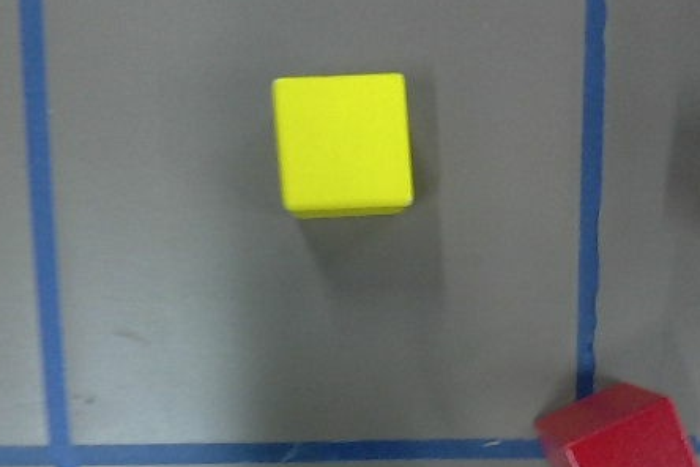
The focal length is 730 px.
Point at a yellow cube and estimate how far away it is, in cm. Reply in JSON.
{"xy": [341, 125], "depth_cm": 31.5}
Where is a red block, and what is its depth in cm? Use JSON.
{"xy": [618, 448], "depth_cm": 33.1}
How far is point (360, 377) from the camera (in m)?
0.404
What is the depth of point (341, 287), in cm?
39.8
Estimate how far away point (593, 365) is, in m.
0.407
